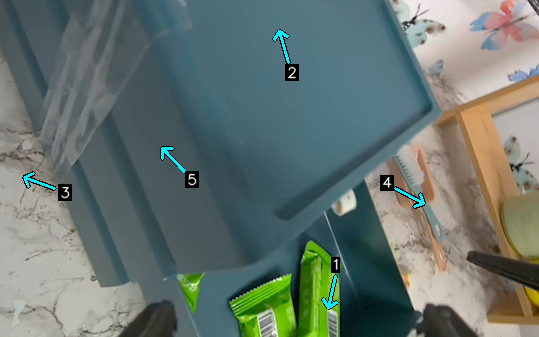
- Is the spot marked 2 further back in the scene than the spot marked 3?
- no
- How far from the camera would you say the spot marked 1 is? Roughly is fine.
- 30 cm
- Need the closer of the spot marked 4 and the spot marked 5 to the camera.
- the spot marked 5
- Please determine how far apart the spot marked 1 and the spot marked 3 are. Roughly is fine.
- 25 cm
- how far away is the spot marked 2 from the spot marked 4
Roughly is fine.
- 47 cm
